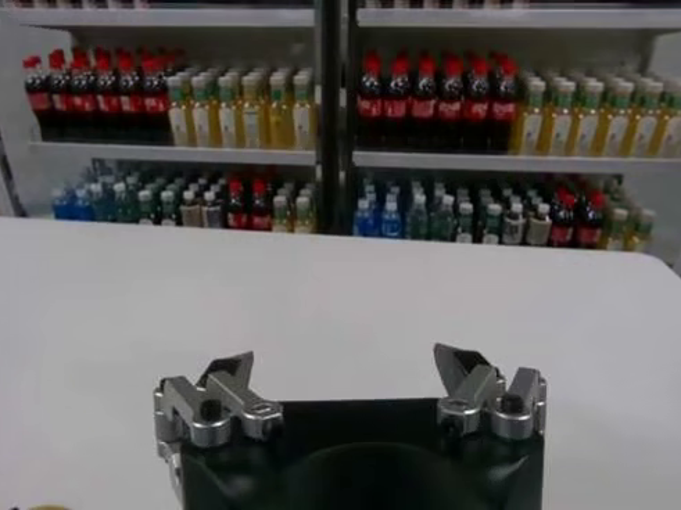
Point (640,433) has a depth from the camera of 0.35 m.
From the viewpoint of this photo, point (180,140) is 1.35 m away.
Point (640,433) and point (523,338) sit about 0.12 m from each other.
